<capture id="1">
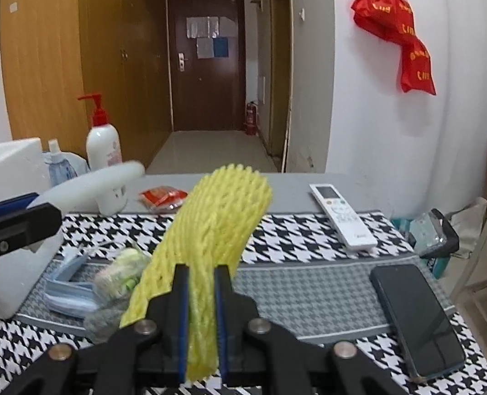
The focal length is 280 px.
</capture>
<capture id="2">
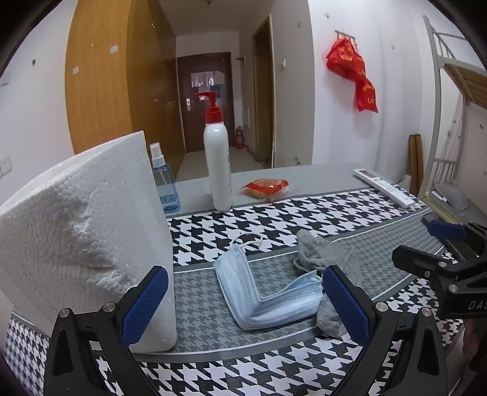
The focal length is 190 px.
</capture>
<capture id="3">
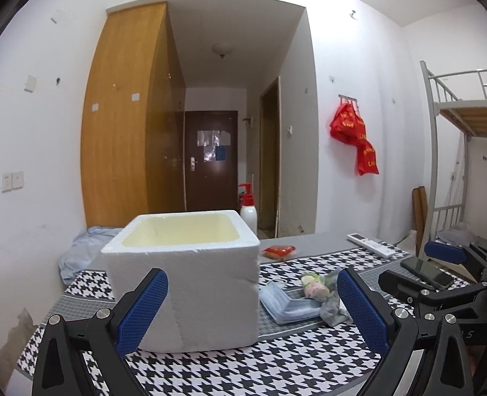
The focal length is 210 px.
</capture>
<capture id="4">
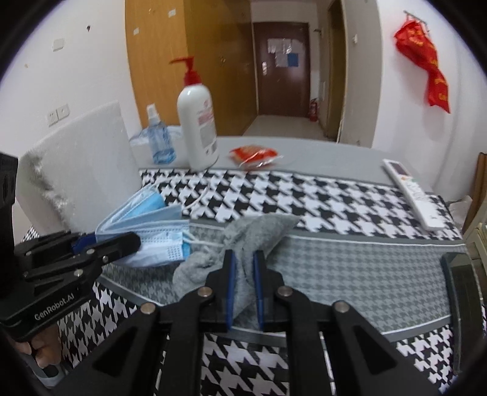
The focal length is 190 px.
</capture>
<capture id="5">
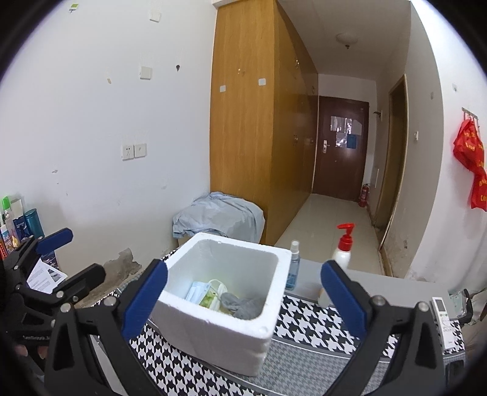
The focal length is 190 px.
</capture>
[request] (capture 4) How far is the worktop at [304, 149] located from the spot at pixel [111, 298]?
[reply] 40.3 centimetres
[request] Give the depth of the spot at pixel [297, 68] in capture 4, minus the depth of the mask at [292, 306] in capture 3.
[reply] 237.6 centimetres
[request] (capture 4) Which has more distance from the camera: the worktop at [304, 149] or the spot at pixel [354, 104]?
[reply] The spot at pixel [354, 104]
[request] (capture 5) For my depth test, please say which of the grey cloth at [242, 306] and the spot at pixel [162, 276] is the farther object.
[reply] The grey cloth at [242, 306]
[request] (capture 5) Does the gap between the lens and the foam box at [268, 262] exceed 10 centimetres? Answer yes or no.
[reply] Yes
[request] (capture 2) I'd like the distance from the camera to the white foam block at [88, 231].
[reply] 6.5 centimetres
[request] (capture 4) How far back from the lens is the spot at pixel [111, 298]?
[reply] 14.1 centimetres
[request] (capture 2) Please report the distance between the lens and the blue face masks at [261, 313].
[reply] 13.9 centimetres
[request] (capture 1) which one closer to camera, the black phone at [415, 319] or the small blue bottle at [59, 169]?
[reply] The black phone
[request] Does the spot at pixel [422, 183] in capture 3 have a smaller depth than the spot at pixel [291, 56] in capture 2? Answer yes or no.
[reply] No
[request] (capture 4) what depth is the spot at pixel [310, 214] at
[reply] 21.8 centimetres
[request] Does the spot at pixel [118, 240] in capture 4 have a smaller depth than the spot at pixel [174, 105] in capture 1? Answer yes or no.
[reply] Yes
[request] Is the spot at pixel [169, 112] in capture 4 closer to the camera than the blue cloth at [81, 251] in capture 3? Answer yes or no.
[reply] No
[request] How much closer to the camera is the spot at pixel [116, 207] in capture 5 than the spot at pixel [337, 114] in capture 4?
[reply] 116.1 centimetres
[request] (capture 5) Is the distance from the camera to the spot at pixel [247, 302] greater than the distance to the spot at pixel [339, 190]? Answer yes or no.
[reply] No
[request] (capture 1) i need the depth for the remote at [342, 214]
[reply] 42.0 centimetres
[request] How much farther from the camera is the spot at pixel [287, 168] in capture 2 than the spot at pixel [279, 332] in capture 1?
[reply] 40.8 centimetres
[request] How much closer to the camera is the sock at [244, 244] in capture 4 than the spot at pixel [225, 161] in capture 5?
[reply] 145.4 centimetres
